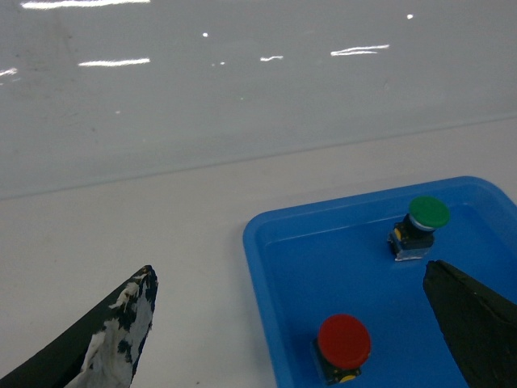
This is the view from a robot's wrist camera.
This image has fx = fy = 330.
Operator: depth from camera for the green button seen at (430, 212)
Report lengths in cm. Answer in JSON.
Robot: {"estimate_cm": 31.7}
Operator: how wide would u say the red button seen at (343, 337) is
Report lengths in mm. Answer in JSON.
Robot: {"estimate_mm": 37}
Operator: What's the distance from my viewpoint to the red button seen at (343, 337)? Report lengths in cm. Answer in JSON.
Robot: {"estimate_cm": 23.7}
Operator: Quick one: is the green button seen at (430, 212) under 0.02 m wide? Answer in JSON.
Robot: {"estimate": false}
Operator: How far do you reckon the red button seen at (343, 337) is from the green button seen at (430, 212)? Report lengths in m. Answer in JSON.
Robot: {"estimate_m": 0.157}
